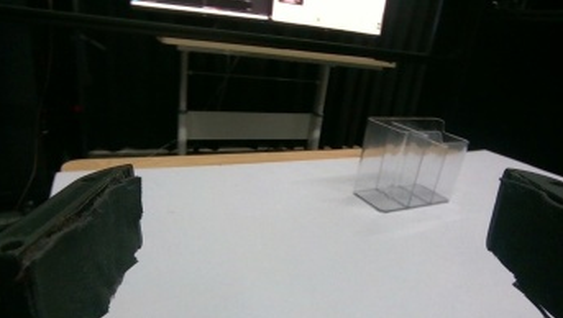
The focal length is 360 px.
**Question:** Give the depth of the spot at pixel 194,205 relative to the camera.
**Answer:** In this image, the depth of the spot at pixel 194,205 is roughly 15.0 in.

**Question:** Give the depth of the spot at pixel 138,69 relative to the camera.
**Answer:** In this image, the depth of the spot at pixel 138,69 is roughly 73.5 in.

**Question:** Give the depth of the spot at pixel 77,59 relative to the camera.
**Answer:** In this image, the depth of the spot at pixel 77,59 is roughly 51.2 in.

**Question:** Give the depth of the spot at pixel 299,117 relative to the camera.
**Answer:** In this image, the depth of the spot at pixel 299,117 is roughly 79.0 in.

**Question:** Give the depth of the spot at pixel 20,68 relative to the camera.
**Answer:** In this image, the depth of the spot at pixel 20,68 is roughly 42.0 in.

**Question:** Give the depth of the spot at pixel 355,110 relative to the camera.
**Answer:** In this image, the depth of the spot at pixel 355,110 is roughly 102.4 in.

